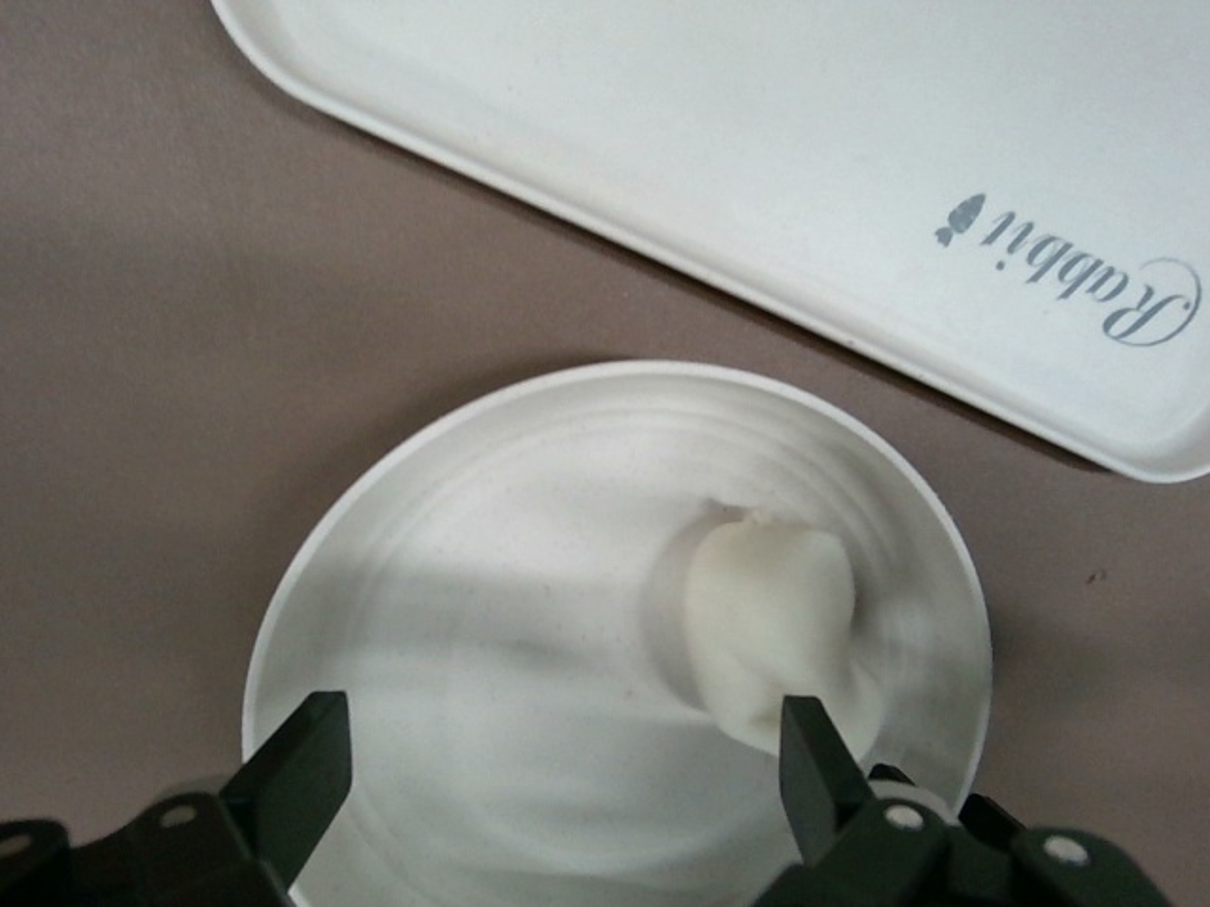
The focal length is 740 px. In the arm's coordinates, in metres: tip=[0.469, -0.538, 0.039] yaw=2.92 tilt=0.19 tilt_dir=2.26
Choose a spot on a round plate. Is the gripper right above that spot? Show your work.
Round plate: at (484, 590)
Going straight down, the gripper lands at: (551, 654)
Error right in the picture: about -0.018 m
Error up in the picture: about 0.021 m
Picture right, in the arm's axes = (cos(yaw), sin(yaw)) = (cos(2.92), sin(2.92)) = (-0.976, 0.220)
Picture up, in the arm's axes = (-sin(yaw), cos(yaw)) = (-0.220, -0.976)
Move = error right * picture right + error up * picture up = -0.018 * (-0.976, 0.220) + 0.021 * (-0.220, -0.976) = (0.013, -0.024) m
New position = tip + move = (0.469, -0.538) + (0.013, -0.024) = (0.482, -0.562) m
Distance to move = sqrt(0.013^2 + (-0.024)^2) = 0.027 m
Lined up (within 0.02 m)? 0.027 >= 0.02, so no
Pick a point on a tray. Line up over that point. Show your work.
Tray: at (955, 188)
Going straight down, the gripper lands at: (551, 654)
Error right in the picture: about 0.110 m
Error up in the picture: about 0.125 m
Picture right, in the arm's axes = (cos(yaw), sin(yaw)) = (cos(2.92), sin(2.92)) = (-0.976, 0.220)
Picture up, in the arm's axes = (-sin(yaw), cos(yaw)) = (-0.220, -0.976)
Move = error right * picture right + error up * picture up = 0.110 * (-0.976, 0.220) + 0.125 * (-0.220, -0.976) = (-0.135, -0.098) m
New position = tip + move = (0.469, -0.538) + (-0.135, -0.098) = (0.334, -0.636) m
Distance to move = sqrt((-0.135)^2 + (-0.098)^2) = 0.167 m
Lined up already (within 0.02 m)? 0.167 >= 0.02, so no
